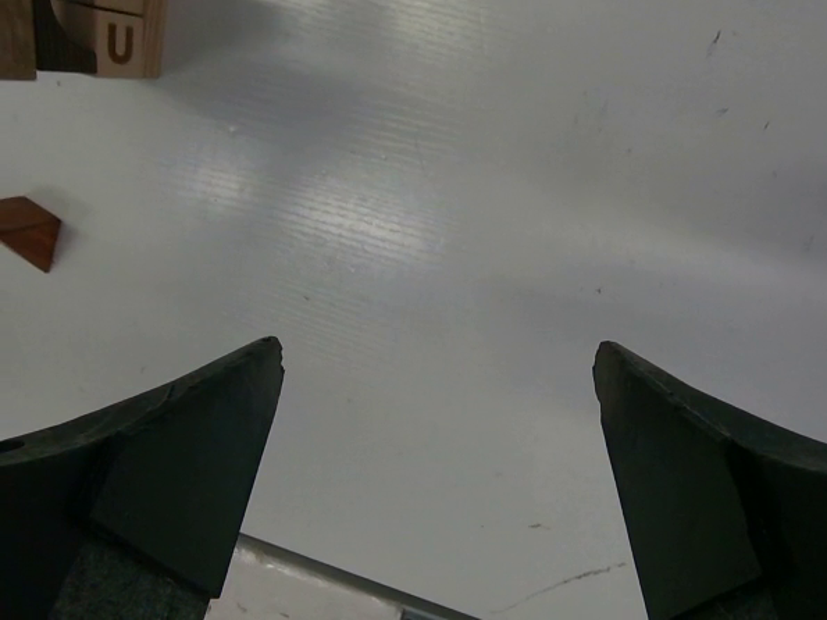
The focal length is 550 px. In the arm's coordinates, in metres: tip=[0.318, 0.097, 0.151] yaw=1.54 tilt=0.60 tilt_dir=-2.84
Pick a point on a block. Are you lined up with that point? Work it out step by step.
Block: pixel (29, 227)
Going straight down, the gripper lands at: (507, 236)
Offset right in the image ≈ -0.280 m
Offset up in the image ≈ -0.003 m
Image right, in the arm's axes = (cos(yaw), sin(yaw)) = (cos(1.54), sin(1.54)) = (0.031, 1.000)
Image up, in the arm's axes = (-sin(yaw), cos(yaw)) = (-1.000, 0.031)
Move = offset right · image right + offset up · image up = -0.280 · (0.031, 1.000) + (-0.003) · (-1.000, 0.031) = (-0.006, -0.280) m
New position = tip + move = (0.318, 0.097) + (-0.006, -0.280) = (0.312, -0.183) m
Distance to move = √((-0.006)² + (-0.280)²) = 0.280 m
Lined up (within 0.02 m)? 0.280 ≥ 0.02, so no
